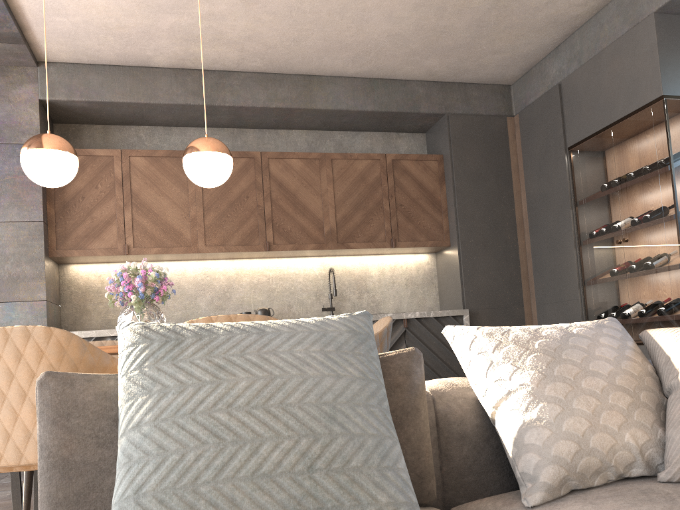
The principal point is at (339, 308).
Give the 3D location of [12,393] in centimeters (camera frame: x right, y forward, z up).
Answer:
(-101, 181, -26)

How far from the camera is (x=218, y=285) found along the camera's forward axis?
519cm

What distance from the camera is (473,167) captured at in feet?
17.6

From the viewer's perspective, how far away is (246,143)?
5359 millimetres

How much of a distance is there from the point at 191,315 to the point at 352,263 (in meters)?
1.54

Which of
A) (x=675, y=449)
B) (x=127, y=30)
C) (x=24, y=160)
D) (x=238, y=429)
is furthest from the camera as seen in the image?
(x=127, y=30)

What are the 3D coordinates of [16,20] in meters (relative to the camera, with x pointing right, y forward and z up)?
(-2.19, 3.96, 1.95)

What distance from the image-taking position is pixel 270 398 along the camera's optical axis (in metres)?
1.01

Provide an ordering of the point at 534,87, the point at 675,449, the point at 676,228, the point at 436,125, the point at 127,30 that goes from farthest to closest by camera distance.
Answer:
the point at 436,125 → the point at 534,87 → the point at 127,30 → the point at 676,228 → the point at 675,449

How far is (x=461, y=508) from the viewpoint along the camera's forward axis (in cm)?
131

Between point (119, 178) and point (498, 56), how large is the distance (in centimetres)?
331

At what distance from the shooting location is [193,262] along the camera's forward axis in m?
5.16

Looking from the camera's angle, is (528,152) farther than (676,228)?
Yes

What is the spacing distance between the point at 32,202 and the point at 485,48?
12.4ft

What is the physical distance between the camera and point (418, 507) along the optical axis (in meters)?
0.99

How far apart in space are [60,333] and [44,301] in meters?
2.90

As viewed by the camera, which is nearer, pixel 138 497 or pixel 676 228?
pixel 138 497

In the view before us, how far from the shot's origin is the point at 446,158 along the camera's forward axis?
17.7ft

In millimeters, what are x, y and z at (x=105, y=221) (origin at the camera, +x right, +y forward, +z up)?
(-1871, 4674, 696)

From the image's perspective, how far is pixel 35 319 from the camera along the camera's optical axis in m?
4.36

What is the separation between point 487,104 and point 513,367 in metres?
4.72

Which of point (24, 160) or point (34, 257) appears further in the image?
point (34, 257)

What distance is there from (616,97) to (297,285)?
2950 mm
